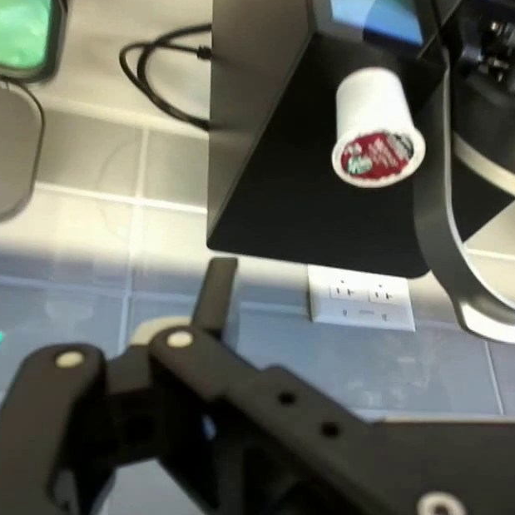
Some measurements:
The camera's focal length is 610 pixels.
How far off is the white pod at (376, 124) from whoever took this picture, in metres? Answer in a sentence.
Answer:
The z-distance from the camera to the white pod at (376, 124) is 0.292 metres.
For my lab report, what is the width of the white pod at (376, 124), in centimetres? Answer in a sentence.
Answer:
From the image, the width of the white pod at (376, 124) is estimated at 4.1 centimetres.
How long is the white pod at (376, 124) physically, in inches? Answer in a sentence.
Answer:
The overall length of the white pod at (376, 124) works out to 2.5 inches.
